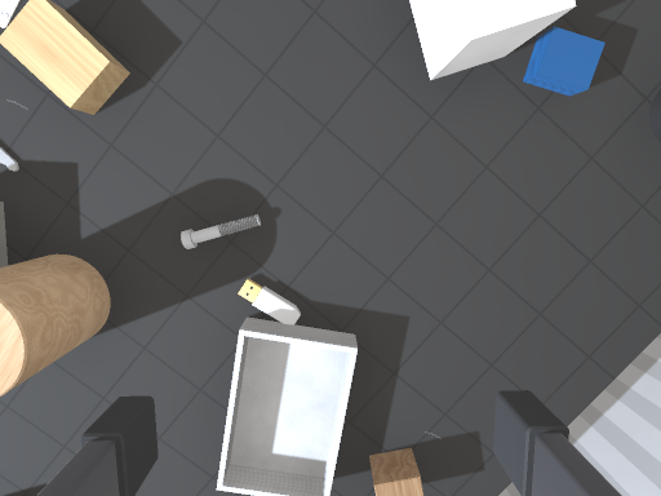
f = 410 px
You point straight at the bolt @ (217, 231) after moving 7.0 cm left and 3.4 cm up.
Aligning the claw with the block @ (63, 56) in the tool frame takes 15.0 cm left and 13.8 cm up.
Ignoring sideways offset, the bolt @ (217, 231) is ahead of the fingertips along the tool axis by 16.8 cm.
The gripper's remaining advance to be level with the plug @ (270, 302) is 17.1 cm.
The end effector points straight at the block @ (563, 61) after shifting 14.2 cm right and 13.7 cm up.
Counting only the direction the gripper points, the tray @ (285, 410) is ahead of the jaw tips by 17.6 cm.
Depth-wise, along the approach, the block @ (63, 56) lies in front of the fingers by 15.1 cm.
